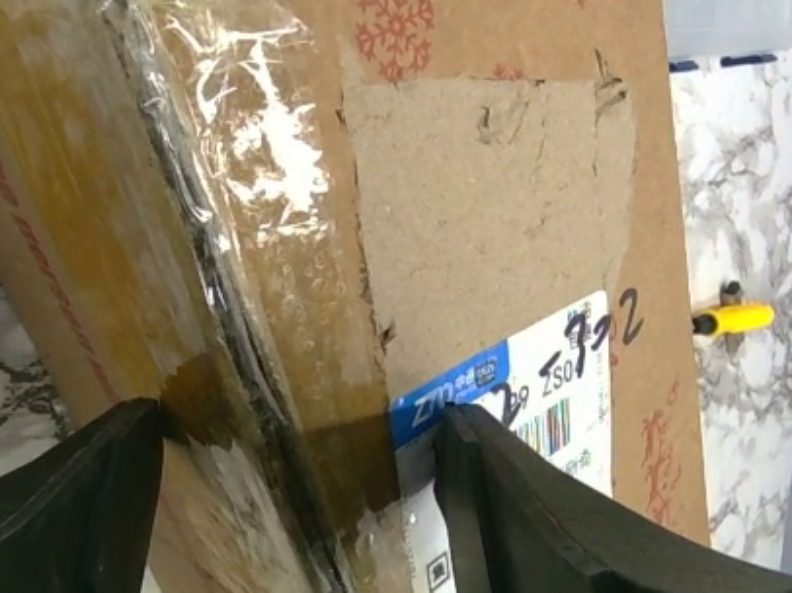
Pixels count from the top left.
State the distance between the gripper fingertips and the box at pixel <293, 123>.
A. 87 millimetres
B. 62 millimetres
B
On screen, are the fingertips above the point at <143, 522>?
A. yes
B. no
A
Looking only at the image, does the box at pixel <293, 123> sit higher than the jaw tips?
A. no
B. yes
B
